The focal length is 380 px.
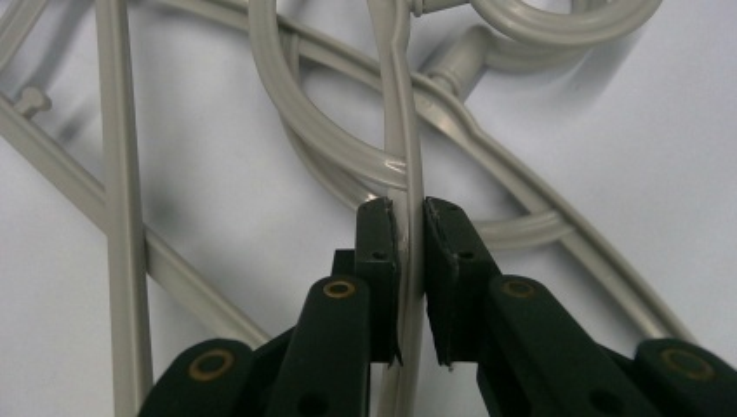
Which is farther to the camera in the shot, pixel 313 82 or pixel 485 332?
pixel 313 82

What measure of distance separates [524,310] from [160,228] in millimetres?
128

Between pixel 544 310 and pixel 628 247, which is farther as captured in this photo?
pixel 628 247

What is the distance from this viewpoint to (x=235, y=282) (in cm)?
13.3

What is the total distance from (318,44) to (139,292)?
0.10 metres

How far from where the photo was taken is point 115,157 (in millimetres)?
109

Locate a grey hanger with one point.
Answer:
(404, 131)

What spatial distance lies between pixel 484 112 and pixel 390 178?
0.200 feet

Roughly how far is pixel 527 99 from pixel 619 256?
0.200ft

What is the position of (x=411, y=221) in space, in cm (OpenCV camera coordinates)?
(1.1, 0.3, 9.5)

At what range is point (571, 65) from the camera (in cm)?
13.6

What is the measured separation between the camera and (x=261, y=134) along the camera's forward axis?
142 mm

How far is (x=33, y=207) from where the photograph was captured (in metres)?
0.14

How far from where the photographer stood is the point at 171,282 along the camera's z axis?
0.334 feet

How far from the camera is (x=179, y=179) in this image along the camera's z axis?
0.465ft

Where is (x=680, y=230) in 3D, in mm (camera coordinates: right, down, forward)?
(103, 7, 124)

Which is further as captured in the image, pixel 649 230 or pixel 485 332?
pixel 649 230

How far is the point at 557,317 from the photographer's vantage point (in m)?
0.06
